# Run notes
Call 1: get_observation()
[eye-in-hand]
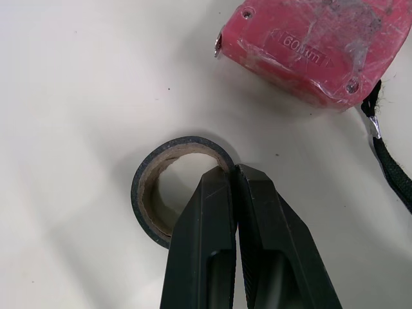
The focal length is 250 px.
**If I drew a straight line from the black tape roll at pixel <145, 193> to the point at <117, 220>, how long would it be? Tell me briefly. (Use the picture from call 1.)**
roughly 1.7 centimetres

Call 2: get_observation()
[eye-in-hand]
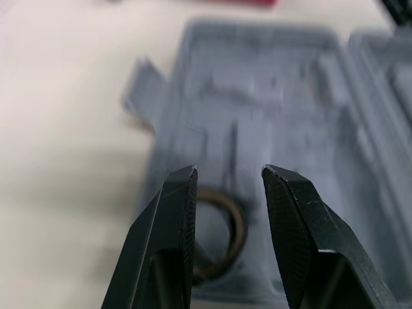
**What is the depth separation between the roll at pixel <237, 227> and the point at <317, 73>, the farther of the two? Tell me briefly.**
Around 6.8 centimetres deeper.

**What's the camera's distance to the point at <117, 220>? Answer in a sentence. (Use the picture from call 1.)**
It's roughly 9.9 centimetres from the lens.

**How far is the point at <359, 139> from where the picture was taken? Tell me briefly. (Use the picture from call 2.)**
Roughly 14.7 centimetres.

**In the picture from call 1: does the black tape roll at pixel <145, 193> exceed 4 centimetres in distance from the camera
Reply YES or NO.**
YES

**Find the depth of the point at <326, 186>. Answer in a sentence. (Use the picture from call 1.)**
It's roughly 9.9 centimetres from the lens.

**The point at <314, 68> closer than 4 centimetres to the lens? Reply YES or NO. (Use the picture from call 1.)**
NO

